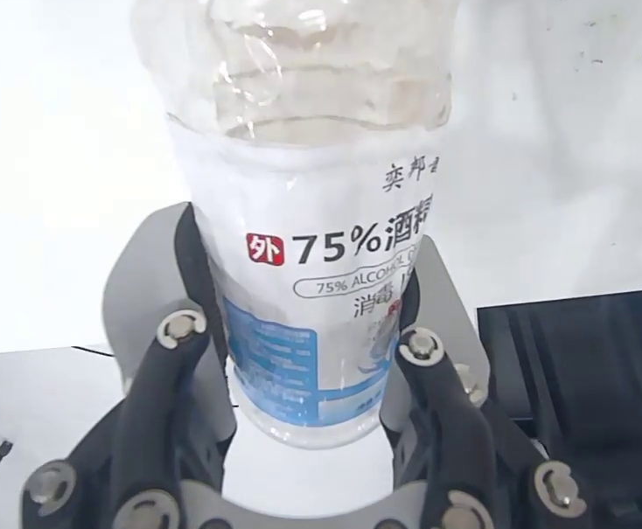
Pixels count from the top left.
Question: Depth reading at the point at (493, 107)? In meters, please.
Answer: 0.159

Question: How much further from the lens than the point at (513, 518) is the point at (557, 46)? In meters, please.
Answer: 0.073

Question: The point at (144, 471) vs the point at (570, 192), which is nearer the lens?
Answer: point at (144, 471)

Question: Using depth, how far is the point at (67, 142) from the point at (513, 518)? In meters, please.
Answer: 0.200

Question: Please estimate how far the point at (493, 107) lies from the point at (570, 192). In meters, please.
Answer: 0.057

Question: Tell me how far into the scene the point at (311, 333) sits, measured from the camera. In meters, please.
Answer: 0.096

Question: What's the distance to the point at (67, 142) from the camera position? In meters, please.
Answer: 0.174

